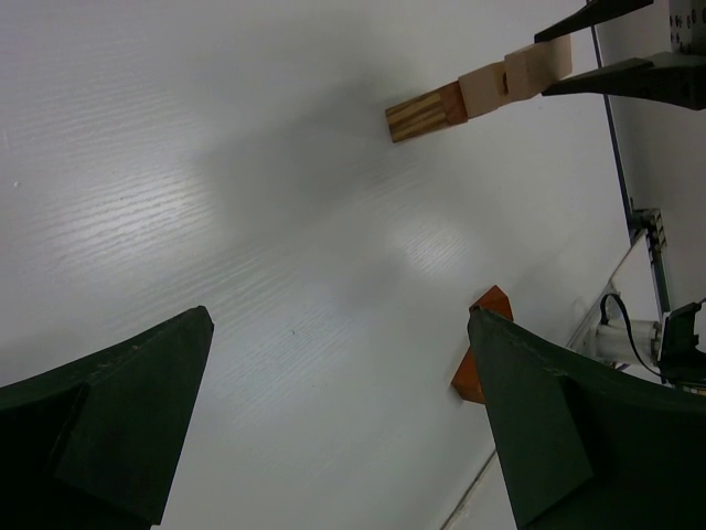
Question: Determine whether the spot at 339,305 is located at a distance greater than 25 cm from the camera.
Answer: Yes

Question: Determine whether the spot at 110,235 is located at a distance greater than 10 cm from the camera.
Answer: Yes

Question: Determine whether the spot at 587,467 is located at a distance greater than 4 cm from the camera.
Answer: Yes

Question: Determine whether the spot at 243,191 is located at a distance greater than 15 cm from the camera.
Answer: Yes

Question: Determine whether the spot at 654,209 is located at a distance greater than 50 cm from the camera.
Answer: Yes

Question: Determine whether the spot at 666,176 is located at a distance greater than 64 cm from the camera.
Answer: Yes

